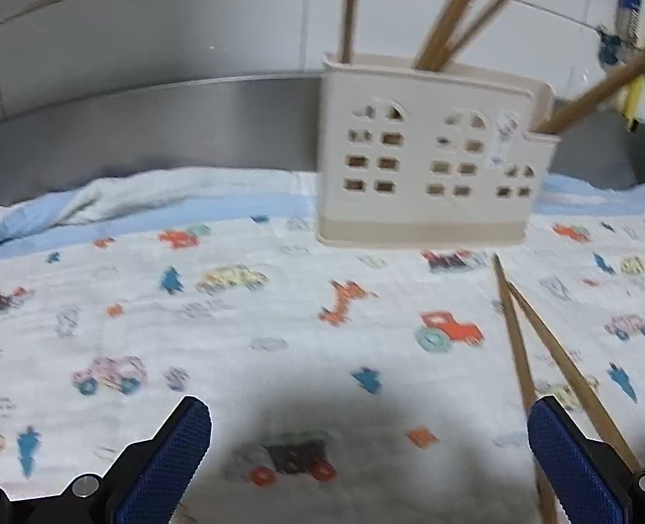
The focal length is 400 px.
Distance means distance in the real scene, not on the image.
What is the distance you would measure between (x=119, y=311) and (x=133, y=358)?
4.6 centimetres

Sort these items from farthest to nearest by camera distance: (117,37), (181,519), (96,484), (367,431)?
(117,37) > (367,431) > (181,519) > (96,484)

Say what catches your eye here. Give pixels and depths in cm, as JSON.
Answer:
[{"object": "holder", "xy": [430, 154], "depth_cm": 27.1}]

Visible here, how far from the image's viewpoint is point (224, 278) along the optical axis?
0.281m

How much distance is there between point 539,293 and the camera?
0.277m

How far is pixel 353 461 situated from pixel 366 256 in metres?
0.166

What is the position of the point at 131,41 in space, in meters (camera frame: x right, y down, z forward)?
(-0.187, -0.209, 0.307)

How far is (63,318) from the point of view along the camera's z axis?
242 millimetres

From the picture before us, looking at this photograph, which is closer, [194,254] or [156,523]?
[156,523]

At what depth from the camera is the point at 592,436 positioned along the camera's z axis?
0.176 metres

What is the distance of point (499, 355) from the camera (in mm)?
229

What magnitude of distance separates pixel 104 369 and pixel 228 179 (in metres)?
0.211

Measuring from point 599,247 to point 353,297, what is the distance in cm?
26.9

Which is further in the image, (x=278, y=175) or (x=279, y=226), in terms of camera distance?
(x=278, y=175)

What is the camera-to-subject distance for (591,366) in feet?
0.709

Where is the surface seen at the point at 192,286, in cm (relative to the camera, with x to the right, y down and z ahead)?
(-9.3, 1.6, 27.3)

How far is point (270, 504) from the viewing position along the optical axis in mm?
156

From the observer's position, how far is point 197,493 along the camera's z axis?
0.158 m
